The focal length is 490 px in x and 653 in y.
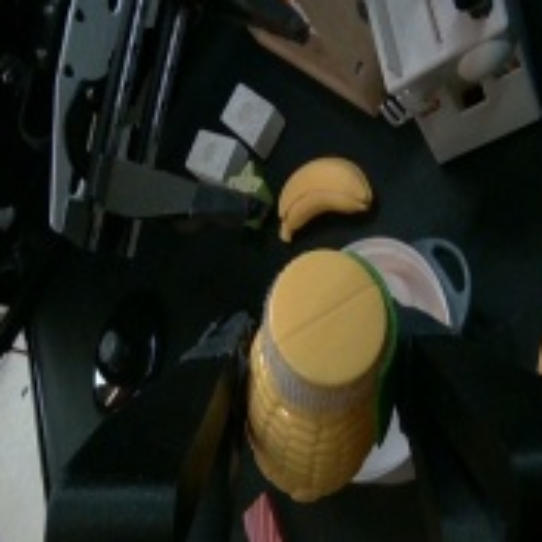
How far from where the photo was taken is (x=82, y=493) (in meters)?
0.074

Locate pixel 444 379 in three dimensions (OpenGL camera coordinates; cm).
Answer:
(3.5, -1.6, -9.6)

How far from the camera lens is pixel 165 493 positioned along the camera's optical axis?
0.073 m

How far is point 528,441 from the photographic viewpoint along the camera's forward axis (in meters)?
0.074

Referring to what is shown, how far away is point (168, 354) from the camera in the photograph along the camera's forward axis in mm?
526

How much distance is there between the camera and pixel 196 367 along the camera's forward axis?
0.108m

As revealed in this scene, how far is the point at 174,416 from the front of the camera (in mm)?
90

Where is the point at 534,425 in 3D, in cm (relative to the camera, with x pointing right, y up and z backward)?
(4.3, -1.9, -7.7)

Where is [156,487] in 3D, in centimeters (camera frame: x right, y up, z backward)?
(-1.7, -2.4, -7.3)

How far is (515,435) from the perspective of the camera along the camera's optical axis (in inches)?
2.98

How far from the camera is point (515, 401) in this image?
0.084 m

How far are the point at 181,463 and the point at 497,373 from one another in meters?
0.061

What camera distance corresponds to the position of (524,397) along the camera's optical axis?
0.278ft
